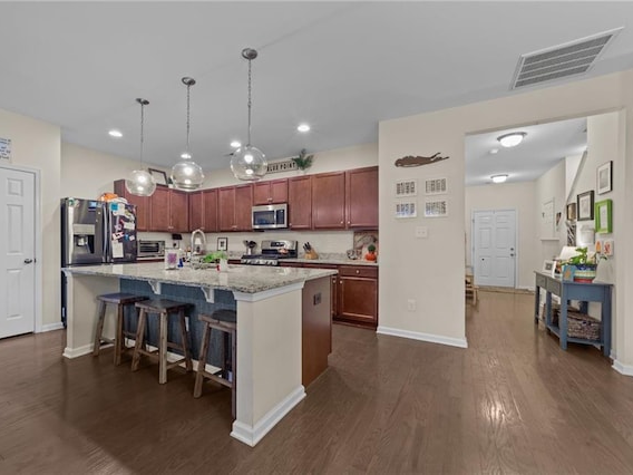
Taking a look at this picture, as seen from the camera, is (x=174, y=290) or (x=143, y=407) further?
(x=174, y=290)

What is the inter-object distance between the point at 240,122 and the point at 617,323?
449cm

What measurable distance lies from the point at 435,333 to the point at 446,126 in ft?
7.90

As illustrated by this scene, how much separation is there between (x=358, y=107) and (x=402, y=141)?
28.8 inches

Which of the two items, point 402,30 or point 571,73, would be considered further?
point 571,73

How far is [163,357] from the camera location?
7.77 ft

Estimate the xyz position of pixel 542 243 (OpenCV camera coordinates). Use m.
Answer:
(4.92, 0.14, 6.69)

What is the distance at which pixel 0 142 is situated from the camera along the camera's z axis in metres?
3.23

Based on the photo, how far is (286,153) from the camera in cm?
506

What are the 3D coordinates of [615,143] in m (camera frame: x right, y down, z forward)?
(2.84, -0.90, 2.95)

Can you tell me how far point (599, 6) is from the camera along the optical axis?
1997mm

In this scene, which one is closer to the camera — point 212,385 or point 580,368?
point 212,385

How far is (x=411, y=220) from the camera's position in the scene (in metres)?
3.63

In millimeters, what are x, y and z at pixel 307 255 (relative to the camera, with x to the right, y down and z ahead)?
(-182, 319, 5021)

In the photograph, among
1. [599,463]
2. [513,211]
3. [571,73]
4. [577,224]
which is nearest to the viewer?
[599,463]

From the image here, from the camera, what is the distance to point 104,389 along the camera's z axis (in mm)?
2198

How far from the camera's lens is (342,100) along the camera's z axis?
321 cm

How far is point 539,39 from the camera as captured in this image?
2.29 metres

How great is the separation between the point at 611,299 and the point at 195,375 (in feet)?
13.1

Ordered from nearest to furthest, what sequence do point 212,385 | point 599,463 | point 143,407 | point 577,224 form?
1. point 599,463
2. point 143,407
3. point 212,385
4. point 577,224

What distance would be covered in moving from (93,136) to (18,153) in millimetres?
910

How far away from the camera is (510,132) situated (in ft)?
13.0

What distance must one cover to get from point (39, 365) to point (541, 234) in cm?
871
